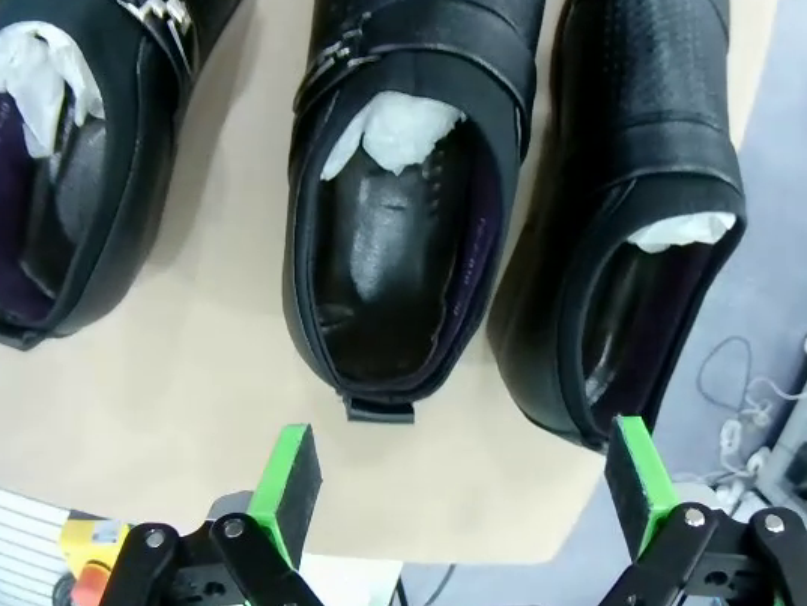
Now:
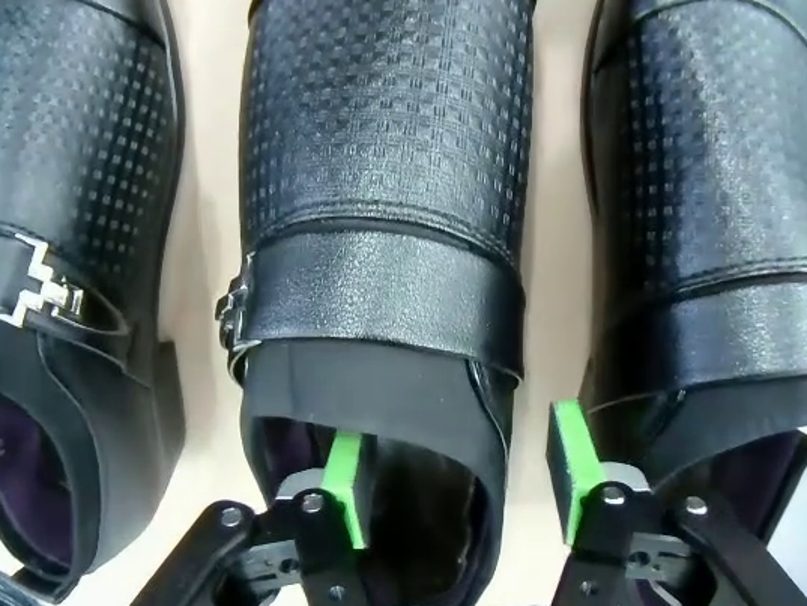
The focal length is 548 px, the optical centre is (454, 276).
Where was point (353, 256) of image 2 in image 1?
[454, 14]
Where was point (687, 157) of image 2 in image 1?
[641, 48]
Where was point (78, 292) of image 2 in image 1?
[188, 19]
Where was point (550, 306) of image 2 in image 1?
hidden
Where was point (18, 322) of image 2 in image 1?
[141, 16]
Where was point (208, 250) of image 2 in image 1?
[243, 62]
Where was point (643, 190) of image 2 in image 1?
[609, 67]
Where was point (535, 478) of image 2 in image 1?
hidden
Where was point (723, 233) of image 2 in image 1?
[663, 93]
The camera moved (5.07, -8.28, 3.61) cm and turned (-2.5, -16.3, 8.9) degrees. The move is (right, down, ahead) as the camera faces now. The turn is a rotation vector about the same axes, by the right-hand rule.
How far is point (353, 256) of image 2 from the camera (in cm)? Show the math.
Match in image 1: (454, 14)
Lens distortion: too large to triangulate
Estimated depth ≈ 10.8 cm
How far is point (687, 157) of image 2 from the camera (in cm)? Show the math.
Match in image 1: (641, 48)
Lens distortion: too large to triangulate
Estimated depth ≈ 13.2 cm
